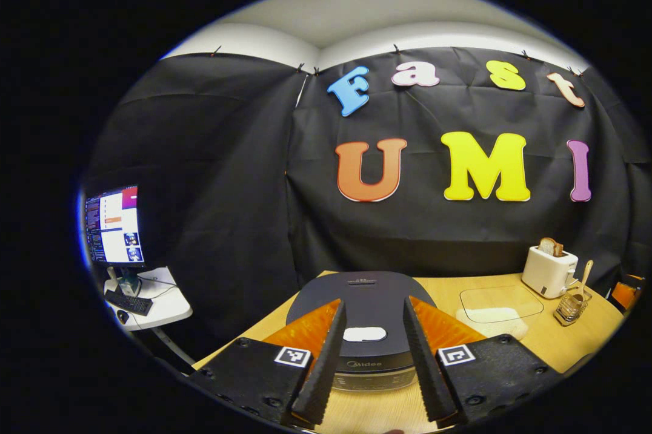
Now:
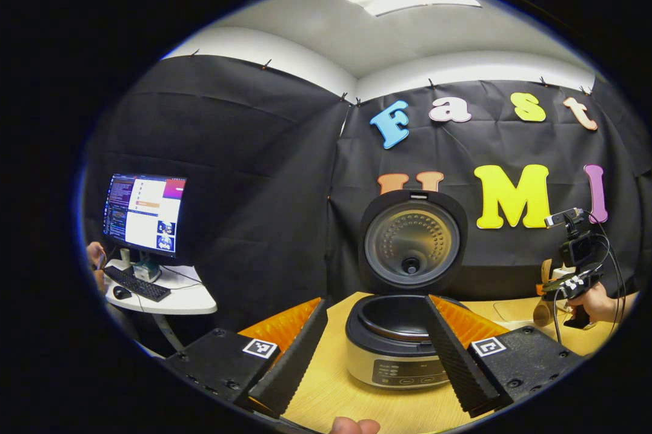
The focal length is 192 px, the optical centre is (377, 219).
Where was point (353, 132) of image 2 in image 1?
[310, 102]
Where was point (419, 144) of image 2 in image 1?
[380, 110]
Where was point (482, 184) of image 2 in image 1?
[450, 152]
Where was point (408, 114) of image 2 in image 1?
[369, 80]
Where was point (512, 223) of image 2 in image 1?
[484, 195]
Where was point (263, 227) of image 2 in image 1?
[222, 215]
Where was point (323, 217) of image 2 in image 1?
[282, 194]
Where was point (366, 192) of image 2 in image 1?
[323, 163]
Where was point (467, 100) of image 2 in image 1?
[436, 65]
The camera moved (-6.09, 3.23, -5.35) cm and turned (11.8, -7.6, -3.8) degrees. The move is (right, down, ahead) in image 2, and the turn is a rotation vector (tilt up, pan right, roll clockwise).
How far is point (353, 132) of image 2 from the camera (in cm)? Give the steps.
In image 1: (310, 102)
Lens distortion: too large to triangulate
Estimated depth ~ 105.3 cm
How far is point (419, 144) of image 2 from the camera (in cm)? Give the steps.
In image 1: (380, 110)
Lens distortion: too large to triangulate
Estimated depth ~ 85.5 cm
